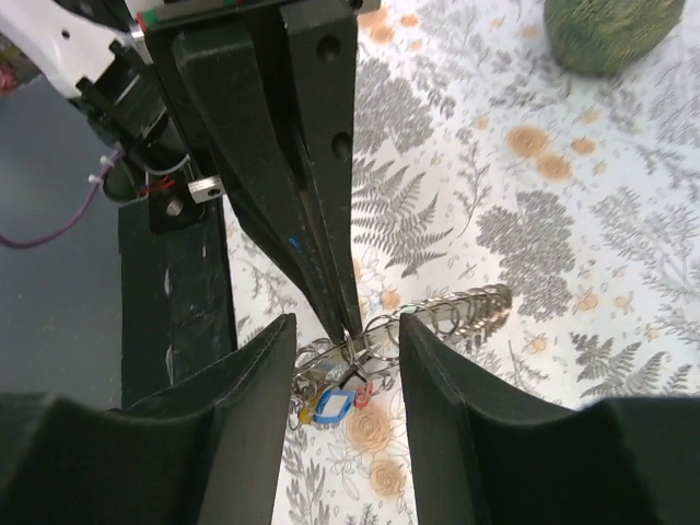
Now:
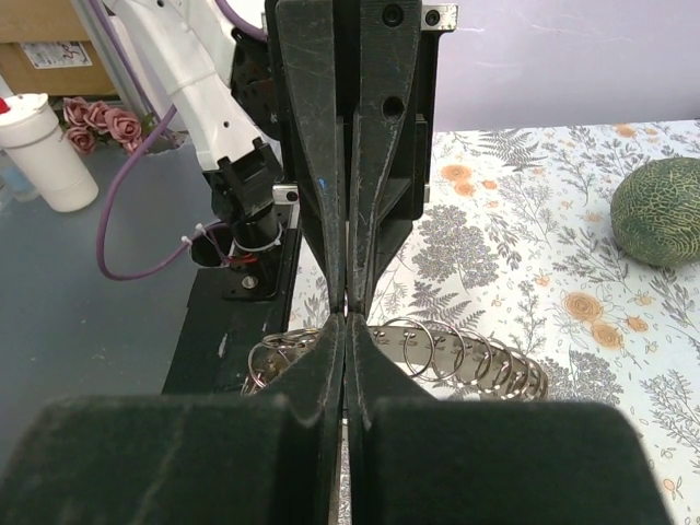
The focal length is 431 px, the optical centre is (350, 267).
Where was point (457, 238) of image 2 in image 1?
[383, 98]
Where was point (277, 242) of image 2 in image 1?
[189, 156]
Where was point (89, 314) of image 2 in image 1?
[23, 287]
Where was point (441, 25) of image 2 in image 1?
moved
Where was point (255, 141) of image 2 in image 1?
[112, 47]
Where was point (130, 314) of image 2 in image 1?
[65, 275]
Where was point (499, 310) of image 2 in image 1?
[439, 168]
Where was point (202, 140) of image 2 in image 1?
[46, 62]
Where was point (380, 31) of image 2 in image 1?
moved
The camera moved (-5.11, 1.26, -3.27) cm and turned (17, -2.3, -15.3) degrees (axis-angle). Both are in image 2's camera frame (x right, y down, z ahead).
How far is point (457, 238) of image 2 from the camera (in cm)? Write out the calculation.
Same point in image 1: (383, 98)
Lens distortion: small
Corrected for the turn = (383, 98) rotated by (-17, 2.3, 15.3) degrees = (422, 248)
Parallax in x = 422 - 457 = -35 px
Pixels from centre = 422 - 350 = 72 px
Depth = (focal length · move right - pixels from centre · move ahead) / parallax = (431 · (-5.11) - 72 · (-3.27)) / (-35) = (-2202.41 - (-235.44)) / (-35) = -1966.97 / (-35) = 56.2 cm
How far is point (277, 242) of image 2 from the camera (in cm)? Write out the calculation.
Same point in image 1: (189, 156)
Lens distortion: small
Corrected for the turn = (189, 156) rotated by (-17, 2.3, 15.3) degrees = (231, 251)
Parallax in x = 231 - 277 = -46 px
Pixels from centre = 231 - 350 = -119 px
Depth = (focal length · move right - pixels from centre · move ahead) / parallax = (431 · (-5.11) - (-119) · (-3.27)) / (-46) = (-2202.41 - 389.13) / (-46) = -2591.54 / (-46) = 56.3 cm
